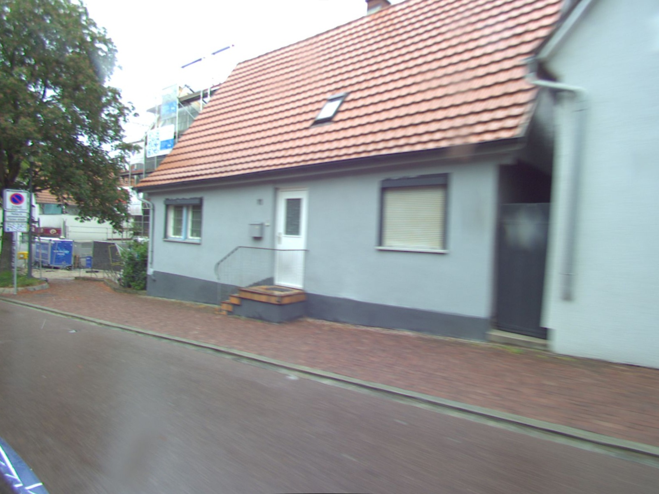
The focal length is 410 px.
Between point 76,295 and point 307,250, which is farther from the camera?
point 76,295

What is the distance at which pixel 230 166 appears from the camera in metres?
9.77

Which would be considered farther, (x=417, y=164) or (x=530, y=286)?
(x=417, y=164)

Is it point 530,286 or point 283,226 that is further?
point 283,226

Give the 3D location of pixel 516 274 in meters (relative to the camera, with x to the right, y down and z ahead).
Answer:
(2.62, 0.38, 5.78)

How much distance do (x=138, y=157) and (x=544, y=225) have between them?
94.1 feet

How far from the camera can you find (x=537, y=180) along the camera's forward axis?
7601 mm

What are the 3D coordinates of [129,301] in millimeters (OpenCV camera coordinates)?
(-5743, 1514, 11759)

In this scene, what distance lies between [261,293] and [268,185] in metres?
2.26

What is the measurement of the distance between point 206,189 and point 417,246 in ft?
20.0

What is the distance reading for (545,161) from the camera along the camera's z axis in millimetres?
7148

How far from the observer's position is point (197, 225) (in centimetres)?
1098

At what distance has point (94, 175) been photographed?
17998mm

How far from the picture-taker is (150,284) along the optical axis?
486 inches

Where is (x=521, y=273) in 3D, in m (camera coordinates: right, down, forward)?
(2.64, 0.35, 5.68)

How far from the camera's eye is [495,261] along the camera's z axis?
19.4 ft

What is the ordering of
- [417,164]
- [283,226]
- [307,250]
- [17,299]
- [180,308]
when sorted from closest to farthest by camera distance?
1. [417,164]
2. [307,250]
3. [283,226]
4. [180,308]
5. [17,299]

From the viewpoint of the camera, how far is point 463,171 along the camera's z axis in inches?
239

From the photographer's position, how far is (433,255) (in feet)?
21.0

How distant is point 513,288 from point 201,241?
7553 millimetres

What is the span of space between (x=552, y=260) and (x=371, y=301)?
114 inches

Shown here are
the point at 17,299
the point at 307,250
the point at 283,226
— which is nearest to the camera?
the point at 307,250

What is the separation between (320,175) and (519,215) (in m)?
3.71
